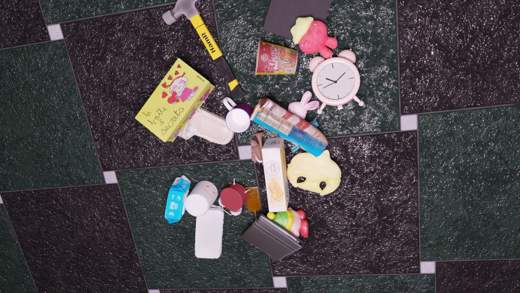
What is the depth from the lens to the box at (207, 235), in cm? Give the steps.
Opposite edges: (212, 204), (209, 258)
Actual span parallel to the image plane ≈ 18.6 cm
Apparent span = √((212 - 209)² + (258 - 204)²) = 54 px
Focal length ≈ 370 px
Depth = focal length × actual span / apparent span = 370 × 18.6 / 54 = 127.4 cm
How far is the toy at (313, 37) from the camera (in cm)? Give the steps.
Opposite edges: (292, 26), (335, 48)
Actual span parallel to the image plane ≈ 13.1 cm
Apparent span = √((335 - 292)² + (48 - 26)²) = 48 px
Depth = focal length × actual span / apparent span = 370 × 13.1 / 48 = 101.0 cm
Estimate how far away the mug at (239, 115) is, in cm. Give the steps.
Opposite edges: (231, 98), (231, 130)
Actual span parallel to the image plane ≈ 9.5 cm
Apparent span = 130 - 98 = 32 px
Depth = focal length × actual span / apparent span = 370 × 9.5 / 32 = 109.8 cm
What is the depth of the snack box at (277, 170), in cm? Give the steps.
Opposite edges: (272, 137), (279, 211)
Actual span parallel to the image plane ≈ 22.8 cm
Apparent span = √((279 - 272)² + (211 - 137)²) = 74 px
Depth = focal length × actual span / apparent span = 370 × 22.8 / 74 = 114.0 cm
